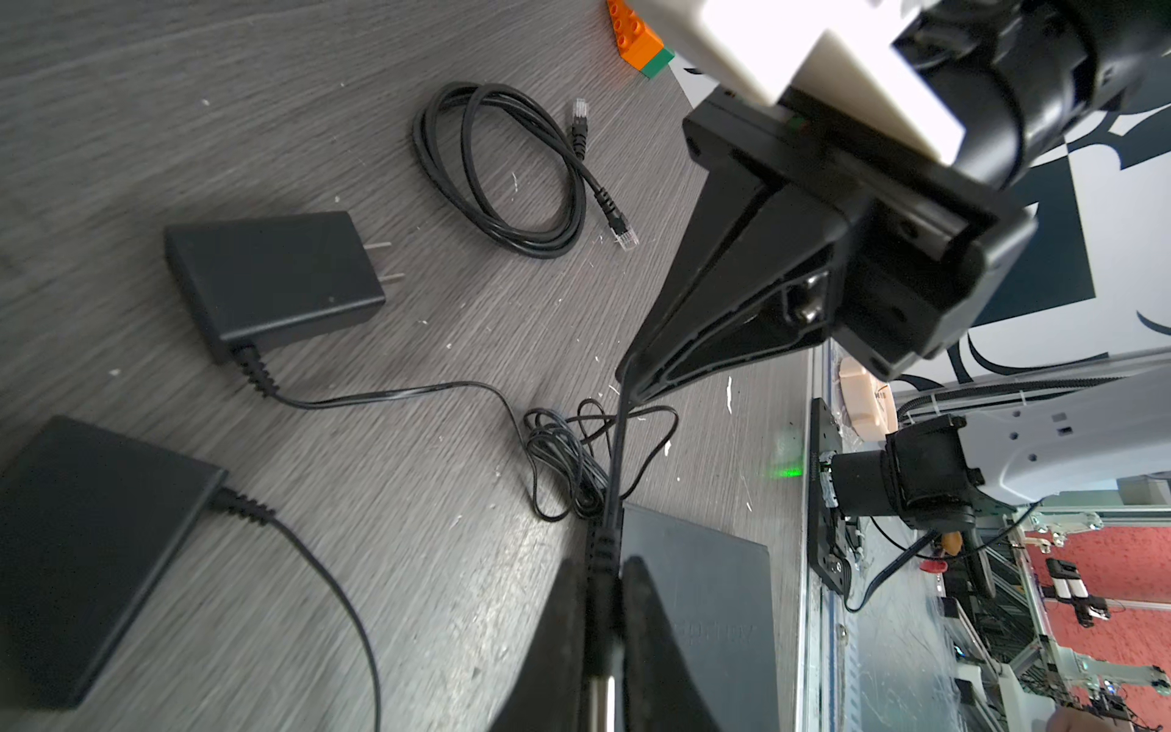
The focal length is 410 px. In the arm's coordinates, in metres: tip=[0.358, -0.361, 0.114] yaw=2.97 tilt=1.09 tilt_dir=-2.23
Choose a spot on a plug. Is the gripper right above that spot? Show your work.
Plug: at (598, 633)
Spot straight below the gripper: (424, 574)
Gap right in the picture ≈ -0.013 m, ignoring height (the point only appears right of the landing spot because of the viewpoint)
Gap up in the picture ≈ -0.006 m
Picture right, in the arm's axes = (cos(yaw), sin(yaw)) = (cos(2.97), sin(2.97)) = (-0.985, 0.171)
Picture up, in the arm's axes = (-sin(yaw), cos(yaw)) = (-0.171, -0.985)
Move = gap right · picture right + gap up · picture up = -0.013 · (-0.985, 0.171) + (-0.006) · (-0.171, -0.985) = (0.014, 0.004) m
Target = tip + move = (0.358, -0.361) + (0.014, 0.004) = (0.372, -0.357) m
Distance to move = √(0.014² + 0.004²) = 0.015 m
Lined up (within 0.02 m)? 0.015 < 0.02, so yes
